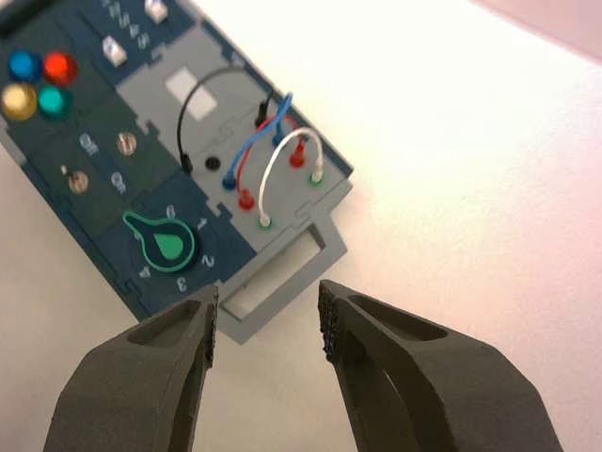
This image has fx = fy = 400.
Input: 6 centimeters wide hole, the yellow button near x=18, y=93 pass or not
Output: Yes
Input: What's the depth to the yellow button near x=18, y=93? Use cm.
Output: 35.8 centimeters
